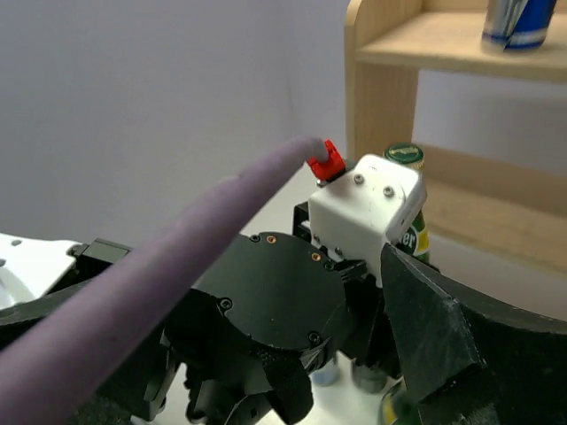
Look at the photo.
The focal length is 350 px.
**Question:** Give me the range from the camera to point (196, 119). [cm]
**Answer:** The depth is 74.6 cm.

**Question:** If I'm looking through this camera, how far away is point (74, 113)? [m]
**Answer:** About 0.562 m from the camera.

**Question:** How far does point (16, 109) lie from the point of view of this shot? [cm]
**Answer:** It's roughly 50.3 cm from the lens.

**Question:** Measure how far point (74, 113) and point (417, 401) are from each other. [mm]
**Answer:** It's about 640 mm.

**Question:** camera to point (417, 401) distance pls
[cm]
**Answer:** Looks like 10.4 cm.

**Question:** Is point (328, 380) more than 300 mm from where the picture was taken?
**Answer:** yep

